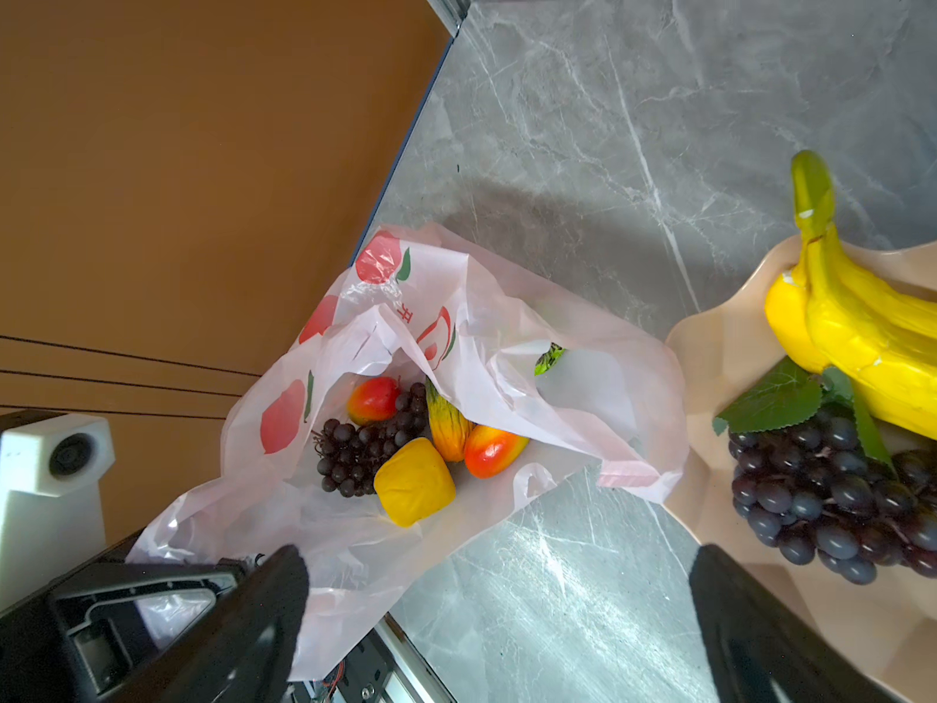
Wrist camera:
Under 8 centimetres from my fingertips to the bag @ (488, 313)? (yes/no) Answer: no
Sideways distance, fingertips to the yellow fruit @ (413, 481) (centimetres)? Number only. Positive means right. Answer: -9.1
